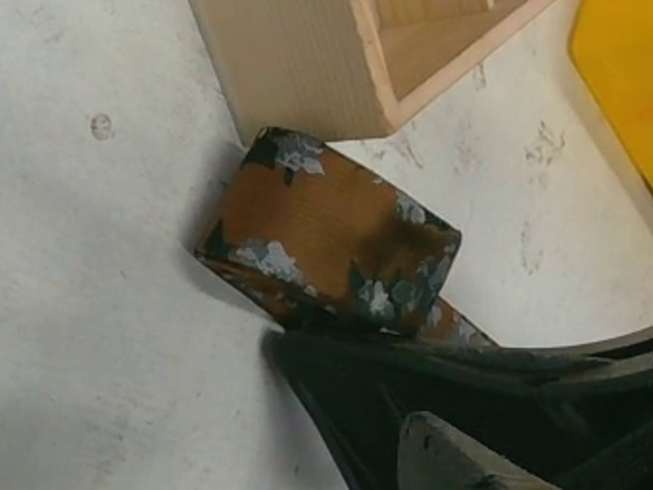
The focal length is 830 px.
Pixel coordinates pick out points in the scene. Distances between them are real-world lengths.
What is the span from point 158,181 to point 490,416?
0.109 metres

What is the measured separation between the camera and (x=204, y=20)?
23.7 cm

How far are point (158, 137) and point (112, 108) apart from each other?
1.7 cm

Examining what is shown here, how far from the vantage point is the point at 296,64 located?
0.740ft

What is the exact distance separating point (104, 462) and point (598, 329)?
1.041 ft

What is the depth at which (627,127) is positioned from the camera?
17.65 inches

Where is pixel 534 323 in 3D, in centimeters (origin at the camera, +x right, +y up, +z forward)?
(9.6, -3.8, 40.5)

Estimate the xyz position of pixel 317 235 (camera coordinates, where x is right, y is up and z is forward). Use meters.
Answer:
(-0.003, 0.002, 0.227)

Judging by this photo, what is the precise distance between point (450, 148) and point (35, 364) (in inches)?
7.82

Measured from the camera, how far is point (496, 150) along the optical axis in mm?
370

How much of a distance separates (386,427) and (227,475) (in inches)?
2.12

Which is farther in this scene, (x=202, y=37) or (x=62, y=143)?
(x=202, y=37)

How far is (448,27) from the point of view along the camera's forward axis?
27.3cm

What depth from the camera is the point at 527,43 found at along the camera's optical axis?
386mm

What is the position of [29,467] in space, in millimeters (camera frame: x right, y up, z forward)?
(-75, -56, 199)

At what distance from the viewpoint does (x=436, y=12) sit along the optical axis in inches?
11.25

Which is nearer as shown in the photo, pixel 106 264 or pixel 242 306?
pixel 106 264

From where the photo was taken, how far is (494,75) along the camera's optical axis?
366 millimetres

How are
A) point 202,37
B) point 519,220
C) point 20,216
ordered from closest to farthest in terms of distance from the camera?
point 20,216 → point 202,37 → point 519,220

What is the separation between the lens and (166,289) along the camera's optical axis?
0.232 meters

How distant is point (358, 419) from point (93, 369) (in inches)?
3.10

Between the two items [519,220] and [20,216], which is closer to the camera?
[20,216]

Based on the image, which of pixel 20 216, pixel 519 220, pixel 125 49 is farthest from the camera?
pixel 519 220
